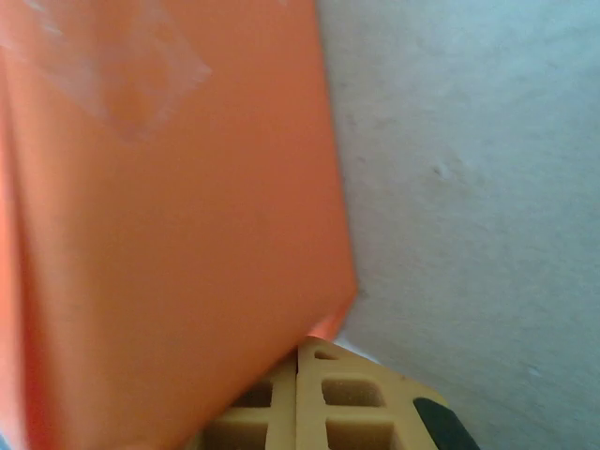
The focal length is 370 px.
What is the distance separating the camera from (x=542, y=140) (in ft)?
0.216

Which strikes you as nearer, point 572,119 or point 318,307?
point 572,119

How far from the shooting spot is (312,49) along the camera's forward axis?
88mm

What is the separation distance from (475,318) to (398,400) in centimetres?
2.7

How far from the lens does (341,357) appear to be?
8.0 centimetres

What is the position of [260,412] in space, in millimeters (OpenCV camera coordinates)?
(-6, 31, 60)

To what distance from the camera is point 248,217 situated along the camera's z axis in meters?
0.070

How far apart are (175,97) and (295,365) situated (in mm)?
57

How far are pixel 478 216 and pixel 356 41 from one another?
0.160ft

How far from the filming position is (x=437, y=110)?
0.253ft

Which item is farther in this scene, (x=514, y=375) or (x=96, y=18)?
(x=514, y=375)

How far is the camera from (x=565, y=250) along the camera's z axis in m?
0.066

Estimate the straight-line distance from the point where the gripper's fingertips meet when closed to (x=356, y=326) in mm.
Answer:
17

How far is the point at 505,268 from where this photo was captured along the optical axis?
0.238 feet

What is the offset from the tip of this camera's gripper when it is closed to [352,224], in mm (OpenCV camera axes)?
(13, -33, 0)

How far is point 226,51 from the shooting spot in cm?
6.9

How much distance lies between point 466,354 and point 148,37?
8.7 centimetres

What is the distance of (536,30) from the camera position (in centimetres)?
6.4

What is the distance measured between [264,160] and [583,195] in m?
0.057

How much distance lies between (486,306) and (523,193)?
0.079ft

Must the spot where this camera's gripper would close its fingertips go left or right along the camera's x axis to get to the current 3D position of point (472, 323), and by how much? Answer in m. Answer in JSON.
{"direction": "right", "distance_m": 0.036}

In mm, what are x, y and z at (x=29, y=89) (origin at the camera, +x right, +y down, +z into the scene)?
(-35, -18, 48)

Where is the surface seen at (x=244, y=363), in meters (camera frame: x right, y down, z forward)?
(-0.010, 0.026, 0.068)
